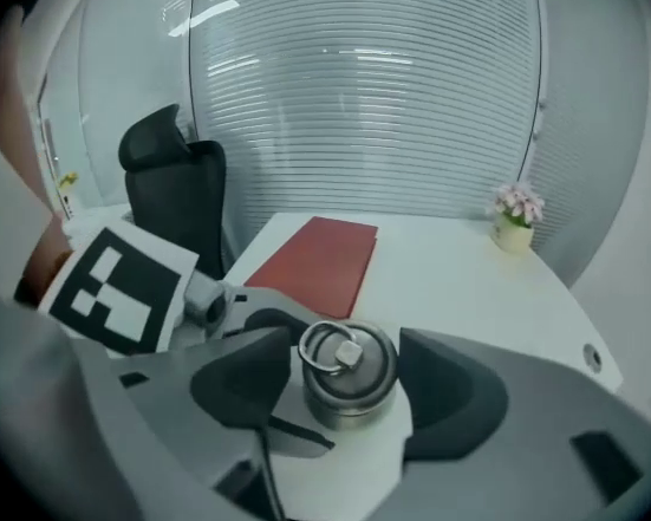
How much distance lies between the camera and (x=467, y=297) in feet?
0.876

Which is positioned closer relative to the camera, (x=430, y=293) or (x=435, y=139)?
(x=430, y=293)

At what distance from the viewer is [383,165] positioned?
44.6 centimetres

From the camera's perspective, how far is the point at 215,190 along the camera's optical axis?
42.7 centimetres

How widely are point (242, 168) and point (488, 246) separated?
76.5 centimetres

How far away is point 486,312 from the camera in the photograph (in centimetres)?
23.6

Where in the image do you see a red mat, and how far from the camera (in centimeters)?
(319, 260), 32.1 centimeters

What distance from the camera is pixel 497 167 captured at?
366 millimetres

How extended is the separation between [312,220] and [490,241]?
0.508m

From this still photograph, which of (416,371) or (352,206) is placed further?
(352,206)

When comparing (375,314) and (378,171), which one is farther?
(378,171)

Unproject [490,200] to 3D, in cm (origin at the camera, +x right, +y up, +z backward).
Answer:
(42.7, 14.9, -33.3)

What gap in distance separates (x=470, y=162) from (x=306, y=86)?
0.521 metres

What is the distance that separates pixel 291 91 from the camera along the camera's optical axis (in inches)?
13.85

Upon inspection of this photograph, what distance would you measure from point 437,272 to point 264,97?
2.048ft

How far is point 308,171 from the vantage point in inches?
19.14

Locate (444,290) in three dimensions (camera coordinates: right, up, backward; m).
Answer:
(0.219, -0.059, -0.288)

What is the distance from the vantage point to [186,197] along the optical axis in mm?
407
